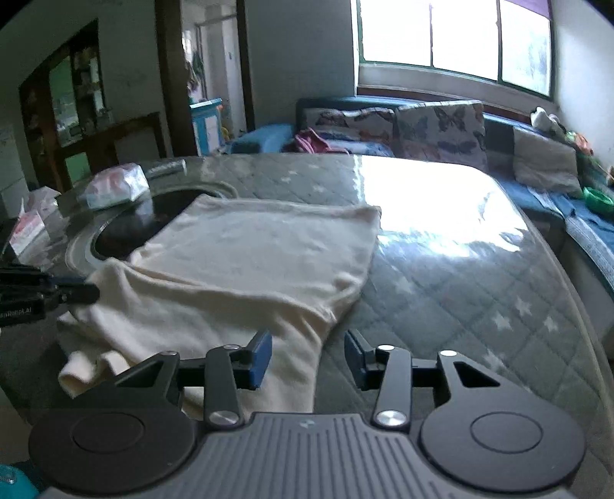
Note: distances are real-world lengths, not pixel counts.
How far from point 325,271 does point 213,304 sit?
4.22 inches

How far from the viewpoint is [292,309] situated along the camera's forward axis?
203 mm

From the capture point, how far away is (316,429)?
0.05 m

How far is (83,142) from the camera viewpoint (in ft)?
5.49

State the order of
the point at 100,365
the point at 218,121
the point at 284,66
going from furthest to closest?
the point at 218,121
the point at 284,66
the point at 100,365

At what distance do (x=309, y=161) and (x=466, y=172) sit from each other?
13.59 inches

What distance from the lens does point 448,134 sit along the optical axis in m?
1.53

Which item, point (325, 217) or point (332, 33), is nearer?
point (325, 217)

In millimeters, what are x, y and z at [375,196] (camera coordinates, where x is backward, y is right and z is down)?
(-422, 104, -106)

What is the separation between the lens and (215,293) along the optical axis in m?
0.23

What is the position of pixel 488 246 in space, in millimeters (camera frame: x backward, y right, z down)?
(-302, 225, -23)

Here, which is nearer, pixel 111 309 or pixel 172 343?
pixel 172 343

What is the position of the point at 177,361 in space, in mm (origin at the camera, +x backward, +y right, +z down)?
(-84, -44, 33)

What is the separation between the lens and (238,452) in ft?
0.15

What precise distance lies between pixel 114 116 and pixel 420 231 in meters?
3.16

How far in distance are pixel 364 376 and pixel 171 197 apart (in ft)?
1.67

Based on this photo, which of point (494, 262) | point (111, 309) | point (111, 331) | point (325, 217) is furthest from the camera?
point (325, 217)

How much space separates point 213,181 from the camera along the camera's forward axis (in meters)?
0.52

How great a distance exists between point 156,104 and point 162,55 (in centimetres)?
49.0

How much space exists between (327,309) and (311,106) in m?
1.95

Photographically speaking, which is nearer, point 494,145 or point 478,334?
point 478,334

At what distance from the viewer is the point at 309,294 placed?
0.24 m

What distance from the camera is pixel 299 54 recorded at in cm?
163.1
